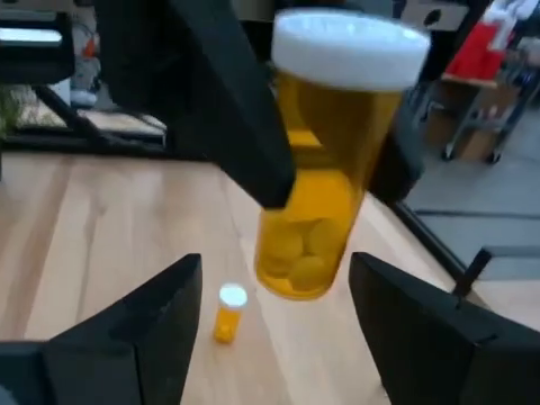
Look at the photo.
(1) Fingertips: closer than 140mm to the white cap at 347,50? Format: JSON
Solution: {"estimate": true}
